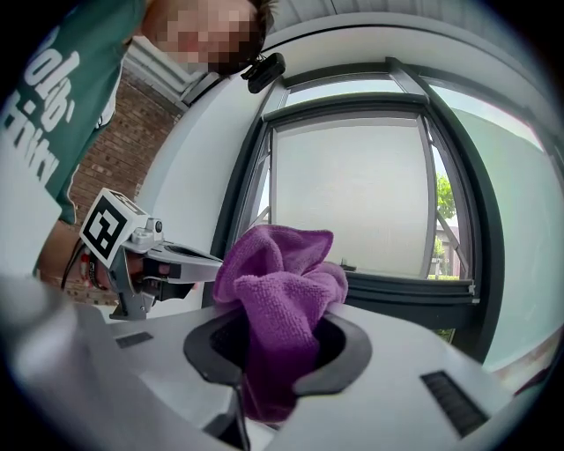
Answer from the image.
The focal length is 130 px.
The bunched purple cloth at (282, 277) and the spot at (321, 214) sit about 57 cm from each other.
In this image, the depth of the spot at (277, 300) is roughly 7 cm.
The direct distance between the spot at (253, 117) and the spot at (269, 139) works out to 17 cm.
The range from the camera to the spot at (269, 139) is 65 cm.
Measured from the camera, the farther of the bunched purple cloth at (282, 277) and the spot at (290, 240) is the spot at (290, 240).
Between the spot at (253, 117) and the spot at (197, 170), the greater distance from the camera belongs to the spot at (253, 117).
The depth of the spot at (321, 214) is 61 cm.
